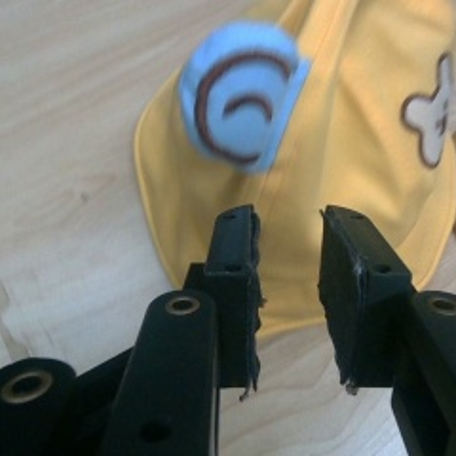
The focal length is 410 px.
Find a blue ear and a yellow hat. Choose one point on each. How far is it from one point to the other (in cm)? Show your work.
Blue ear: at (244, 76), depth ≈ 11.9 cm
Yellow hat: at (293, 124), depth ≈ 13.6 cm
Difference across the image ≈ 1.9 cm
Depth difference = 13.6 − 11.9 = 1.7 cm
Straight-line distance = √(difference across the image² + depth difference²) = √(1.9² + 1.7²) = 2.5 cm
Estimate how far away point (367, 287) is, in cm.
7.8
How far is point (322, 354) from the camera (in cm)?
21.4
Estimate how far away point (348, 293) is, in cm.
8.4
